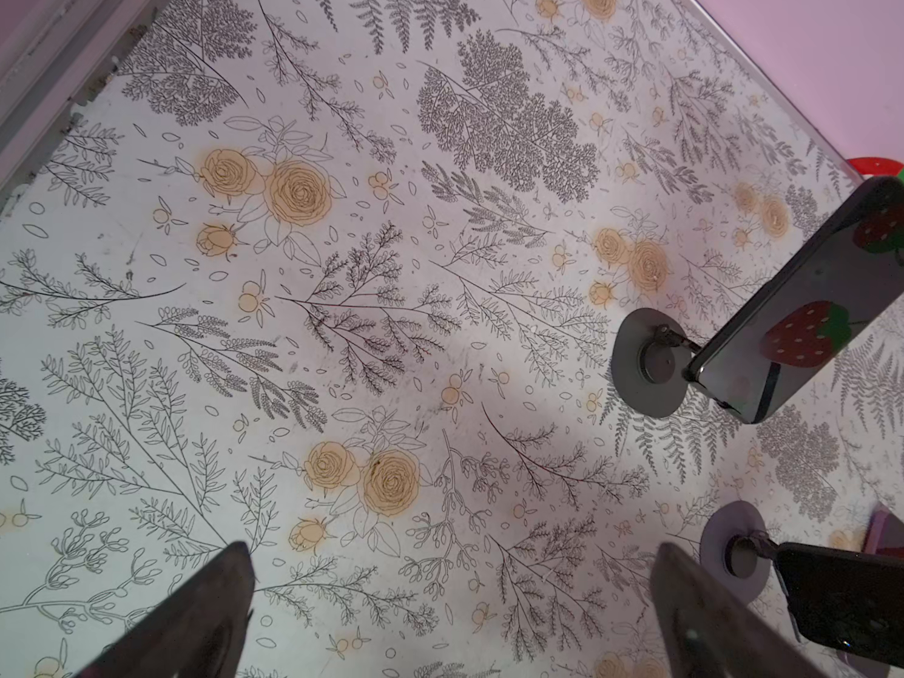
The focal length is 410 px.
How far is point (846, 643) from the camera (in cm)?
27.4
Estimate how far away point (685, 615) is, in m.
0.076
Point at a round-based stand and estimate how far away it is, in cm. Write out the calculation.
Position in the image: (647, 365)
Opposite edges: (641, 412), (661, 312)
Span in pixels = √((661 - 641)² + (412 - 312)²) = 102 px
Actual span ≈ 7.9 cm
Depth = focal length × actual span / span in pixels = 410 × 7.9 / 102 = 31.8 cm
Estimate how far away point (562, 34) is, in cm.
32.6
